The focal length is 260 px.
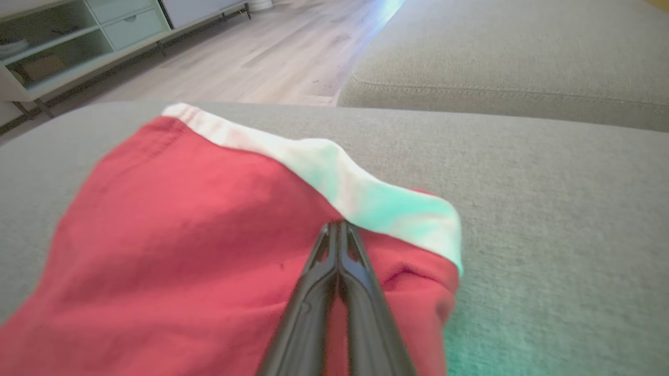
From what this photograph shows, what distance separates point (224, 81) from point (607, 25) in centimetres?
148.4

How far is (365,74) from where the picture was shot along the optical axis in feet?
1.277

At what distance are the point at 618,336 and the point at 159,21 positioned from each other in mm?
2436

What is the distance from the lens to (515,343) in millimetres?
86

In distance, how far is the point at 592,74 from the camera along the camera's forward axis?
28.8cm

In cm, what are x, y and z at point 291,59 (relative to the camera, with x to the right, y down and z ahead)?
(-25.2, -86.6, 148.3)

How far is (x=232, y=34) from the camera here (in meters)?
2.088

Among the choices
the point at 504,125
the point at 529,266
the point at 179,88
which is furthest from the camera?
the point at 179,88

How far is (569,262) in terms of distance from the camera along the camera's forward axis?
10.3 cm

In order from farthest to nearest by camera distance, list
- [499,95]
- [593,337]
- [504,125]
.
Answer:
1. [499,95]
2. [504,125]
3. [593,337]

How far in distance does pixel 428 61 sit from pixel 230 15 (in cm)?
309.1

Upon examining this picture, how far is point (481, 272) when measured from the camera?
0.105 metres

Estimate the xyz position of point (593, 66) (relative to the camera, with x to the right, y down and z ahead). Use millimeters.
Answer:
(311, -171, 293)

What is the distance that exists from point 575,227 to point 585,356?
0.060 metres

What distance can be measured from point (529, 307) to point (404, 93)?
33.1 cm

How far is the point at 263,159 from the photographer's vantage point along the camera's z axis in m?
0.116

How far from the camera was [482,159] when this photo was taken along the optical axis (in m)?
0.160

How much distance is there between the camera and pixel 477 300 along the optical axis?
0.097 metres

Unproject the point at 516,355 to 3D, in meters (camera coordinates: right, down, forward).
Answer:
(0.060, 0.049, 0.083)

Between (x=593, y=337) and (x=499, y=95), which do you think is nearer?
(x=593, y=337)

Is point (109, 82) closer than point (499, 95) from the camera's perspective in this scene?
No

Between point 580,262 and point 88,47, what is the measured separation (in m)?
2.325

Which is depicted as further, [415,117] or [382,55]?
[382,55]
